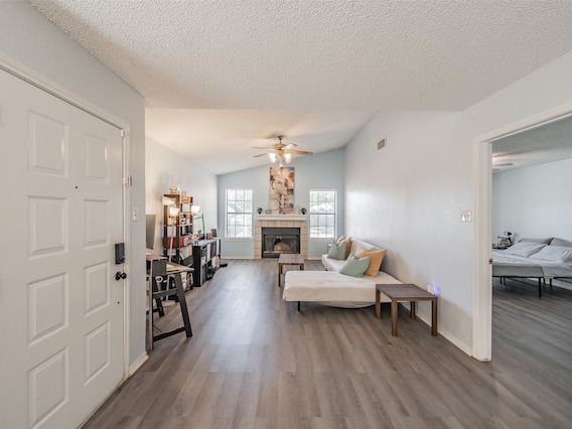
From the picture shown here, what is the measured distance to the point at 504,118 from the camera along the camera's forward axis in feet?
7.57

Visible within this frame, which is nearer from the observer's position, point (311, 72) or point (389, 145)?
point (311, 72)

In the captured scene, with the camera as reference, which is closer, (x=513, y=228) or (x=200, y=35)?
(x=200, y=35)

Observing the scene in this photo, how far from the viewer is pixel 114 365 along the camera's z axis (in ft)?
6.80

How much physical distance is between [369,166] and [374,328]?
3.54 meters

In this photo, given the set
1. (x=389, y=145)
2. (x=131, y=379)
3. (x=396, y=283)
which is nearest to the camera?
(x=131, y=379)

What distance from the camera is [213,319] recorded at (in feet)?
11.4

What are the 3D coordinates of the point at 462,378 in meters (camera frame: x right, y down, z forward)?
(1.48, 1.37, 2.29)

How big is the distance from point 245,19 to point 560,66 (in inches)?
82.0

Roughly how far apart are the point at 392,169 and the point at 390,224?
35.9 inches

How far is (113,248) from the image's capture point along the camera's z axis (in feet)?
6.68

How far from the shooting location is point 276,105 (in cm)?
262

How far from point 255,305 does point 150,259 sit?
1.76 metres

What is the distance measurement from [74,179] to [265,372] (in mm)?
2060

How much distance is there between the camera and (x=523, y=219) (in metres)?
6.48

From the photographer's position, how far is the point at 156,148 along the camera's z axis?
14.2 feet

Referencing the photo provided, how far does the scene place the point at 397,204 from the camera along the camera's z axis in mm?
4325

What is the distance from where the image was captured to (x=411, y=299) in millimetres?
3102

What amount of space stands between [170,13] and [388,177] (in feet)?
13.4

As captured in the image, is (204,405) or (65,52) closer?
(65,52)

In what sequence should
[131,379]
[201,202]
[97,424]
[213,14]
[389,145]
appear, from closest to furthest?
[213,14], [97,424], [131,379], [389,145], [201,202]

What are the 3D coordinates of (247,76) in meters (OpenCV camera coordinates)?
(-0.30, -1.06, 2.06)

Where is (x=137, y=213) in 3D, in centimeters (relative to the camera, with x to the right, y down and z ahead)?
(-130, 0, 235)
